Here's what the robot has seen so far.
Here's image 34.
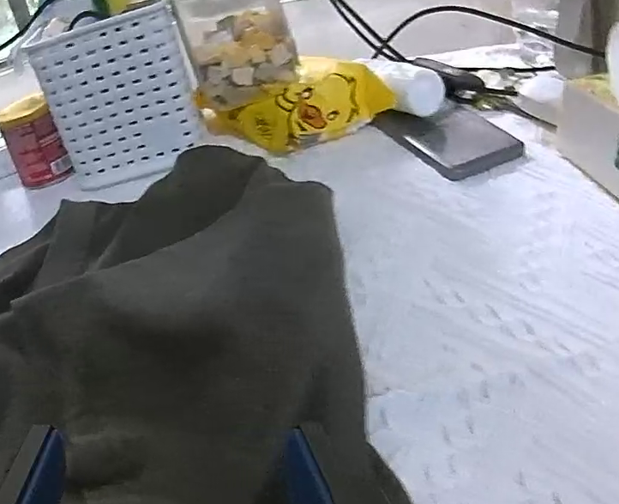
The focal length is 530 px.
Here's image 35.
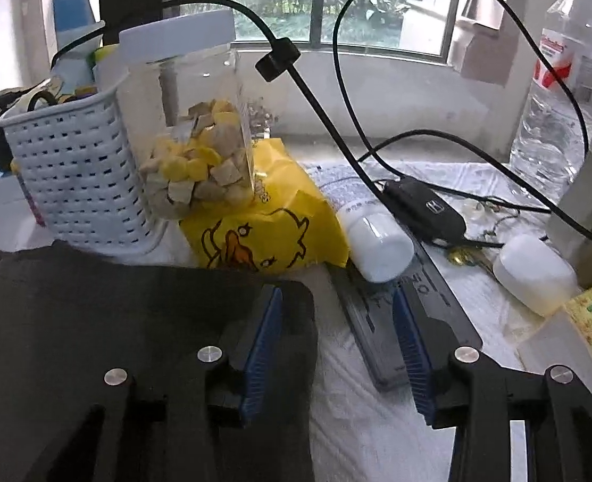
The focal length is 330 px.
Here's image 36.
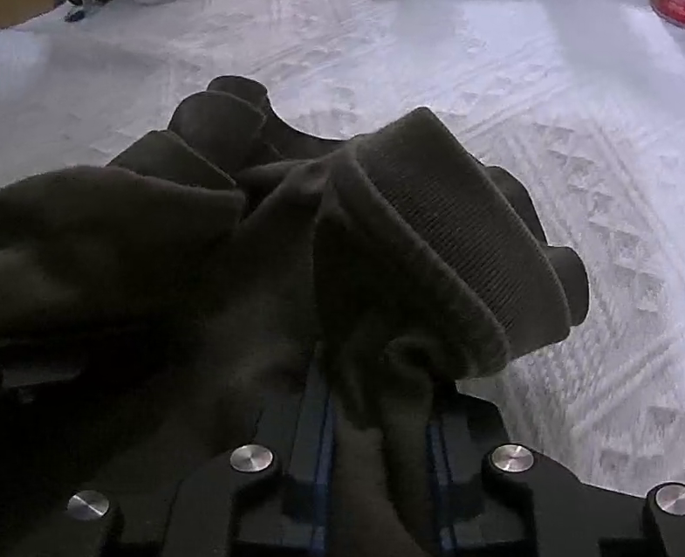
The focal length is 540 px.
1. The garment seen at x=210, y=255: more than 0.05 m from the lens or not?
Yep.
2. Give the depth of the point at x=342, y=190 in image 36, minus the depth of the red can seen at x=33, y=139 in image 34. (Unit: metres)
-0.242
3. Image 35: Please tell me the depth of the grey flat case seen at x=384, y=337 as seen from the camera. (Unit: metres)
0.158
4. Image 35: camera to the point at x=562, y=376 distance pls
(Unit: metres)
0.061
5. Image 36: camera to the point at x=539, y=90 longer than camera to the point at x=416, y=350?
Yep.
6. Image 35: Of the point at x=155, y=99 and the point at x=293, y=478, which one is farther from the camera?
point at x=155, y=99
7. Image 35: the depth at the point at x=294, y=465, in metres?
0.117
